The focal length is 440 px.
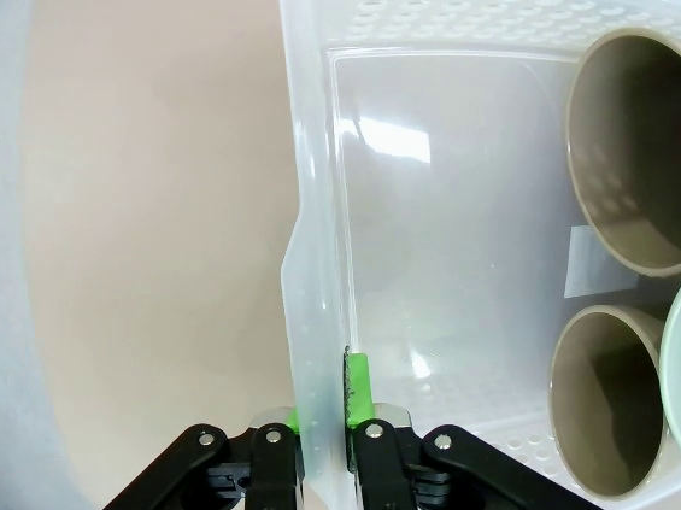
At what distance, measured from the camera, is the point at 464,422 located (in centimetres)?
23.8

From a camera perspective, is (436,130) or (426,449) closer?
(426,449)

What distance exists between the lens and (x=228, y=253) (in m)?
0.25

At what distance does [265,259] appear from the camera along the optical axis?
24.9cm

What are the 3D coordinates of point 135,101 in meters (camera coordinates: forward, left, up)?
(0.242, 0.127, 0.097)

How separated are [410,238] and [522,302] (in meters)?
0.07

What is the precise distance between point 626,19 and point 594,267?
134 mm

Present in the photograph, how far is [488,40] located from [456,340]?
0.15 meters

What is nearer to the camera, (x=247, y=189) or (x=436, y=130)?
(x=436, y=130)

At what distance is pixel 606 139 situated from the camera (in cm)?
16.9

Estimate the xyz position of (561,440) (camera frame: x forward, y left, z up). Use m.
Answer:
(0.186, -0.111, -0.092)

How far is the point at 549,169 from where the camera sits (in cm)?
20.7

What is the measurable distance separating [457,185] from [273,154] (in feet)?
0.33

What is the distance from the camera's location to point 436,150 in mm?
206

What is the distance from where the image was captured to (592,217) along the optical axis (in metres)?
0.17

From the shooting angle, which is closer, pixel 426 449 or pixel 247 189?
pixel 426 449

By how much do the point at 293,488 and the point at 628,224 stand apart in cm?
17.6

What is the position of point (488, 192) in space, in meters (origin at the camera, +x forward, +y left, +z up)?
(0.211, -0.075, 0.032)

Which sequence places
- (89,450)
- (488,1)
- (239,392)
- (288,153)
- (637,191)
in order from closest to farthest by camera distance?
1. (488,1)
2. (637,191)
3. (288,153)
4. (239,392)
5. (89,450)

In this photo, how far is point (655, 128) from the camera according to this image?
0.16m

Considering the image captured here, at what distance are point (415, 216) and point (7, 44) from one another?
1.58 meters

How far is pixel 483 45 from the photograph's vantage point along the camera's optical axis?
18.5 cm

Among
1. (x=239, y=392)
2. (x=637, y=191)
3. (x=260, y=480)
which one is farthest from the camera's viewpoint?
(x=239, y=392)
